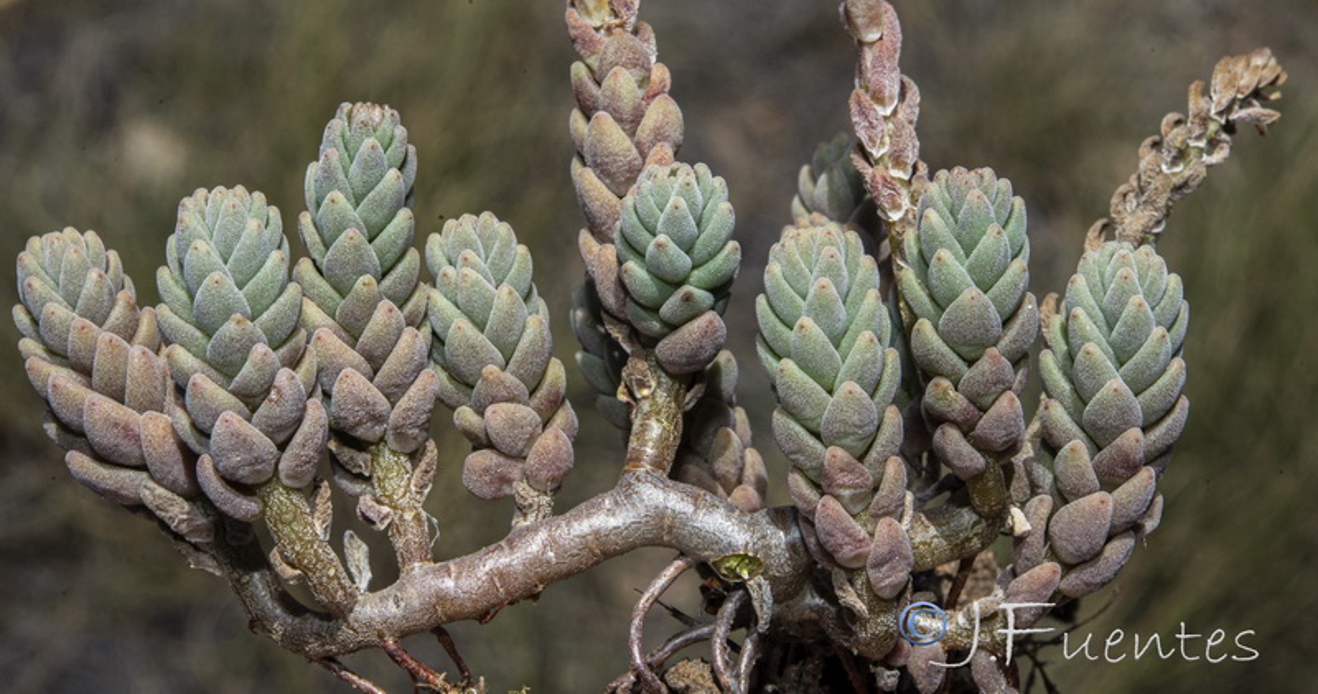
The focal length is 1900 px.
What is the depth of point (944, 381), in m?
0.157
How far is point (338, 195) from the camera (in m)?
0.161
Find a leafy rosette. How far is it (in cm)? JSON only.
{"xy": [837, 399], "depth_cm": 15.1}
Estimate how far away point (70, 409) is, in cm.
15.7
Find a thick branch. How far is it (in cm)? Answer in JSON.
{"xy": [565, 558], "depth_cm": 16.0}
